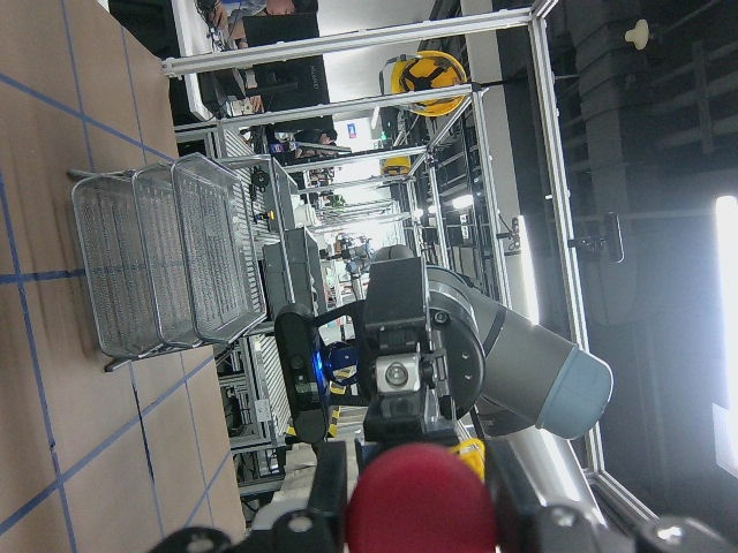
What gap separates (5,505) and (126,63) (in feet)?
2.701

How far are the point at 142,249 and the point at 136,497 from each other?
0.375 m

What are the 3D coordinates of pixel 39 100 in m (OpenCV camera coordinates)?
(-0.439, -0.236, 0.704)

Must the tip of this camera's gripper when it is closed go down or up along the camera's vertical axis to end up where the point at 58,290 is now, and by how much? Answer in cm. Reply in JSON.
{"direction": "up", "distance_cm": 4.2}

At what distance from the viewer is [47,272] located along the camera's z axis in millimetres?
661

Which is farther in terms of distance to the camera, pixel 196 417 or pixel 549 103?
pixel 549 103

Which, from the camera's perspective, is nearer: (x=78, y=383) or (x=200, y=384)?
(x=78, y=383)

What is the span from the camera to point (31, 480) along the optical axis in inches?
22.41

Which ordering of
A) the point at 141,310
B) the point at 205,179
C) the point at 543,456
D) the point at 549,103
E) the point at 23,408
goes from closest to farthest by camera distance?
the point at 543,456 → the point at 23,408 → the point at 141,310 → the point at 205,179 → the point at 549,103

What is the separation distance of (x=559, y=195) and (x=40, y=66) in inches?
42.32

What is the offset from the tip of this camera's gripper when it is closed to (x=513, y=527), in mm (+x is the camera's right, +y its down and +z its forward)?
(18, -5, -47)

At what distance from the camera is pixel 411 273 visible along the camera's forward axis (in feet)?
0.833

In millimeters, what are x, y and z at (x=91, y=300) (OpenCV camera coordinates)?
(-382, 29, 728)

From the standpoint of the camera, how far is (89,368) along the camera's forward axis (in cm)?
72.7

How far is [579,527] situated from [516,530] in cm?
1.3

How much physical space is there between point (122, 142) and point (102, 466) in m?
0.561

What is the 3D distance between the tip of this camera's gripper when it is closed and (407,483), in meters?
0.037

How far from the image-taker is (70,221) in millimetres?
737

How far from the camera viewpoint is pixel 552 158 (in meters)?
1.290

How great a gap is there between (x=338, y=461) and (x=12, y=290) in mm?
591

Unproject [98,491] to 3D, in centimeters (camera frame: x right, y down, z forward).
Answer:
(-35.8, 27.9, 69.9)

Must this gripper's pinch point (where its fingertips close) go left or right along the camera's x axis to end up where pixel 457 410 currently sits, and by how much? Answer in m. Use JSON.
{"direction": "right", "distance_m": 0.033}

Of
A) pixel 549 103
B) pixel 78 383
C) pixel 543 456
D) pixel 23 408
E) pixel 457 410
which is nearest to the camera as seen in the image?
pixel 457 410

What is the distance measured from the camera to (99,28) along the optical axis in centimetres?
93.3

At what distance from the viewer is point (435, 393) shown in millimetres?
230

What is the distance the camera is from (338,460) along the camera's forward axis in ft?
0.469

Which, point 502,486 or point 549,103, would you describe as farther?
point 549,103
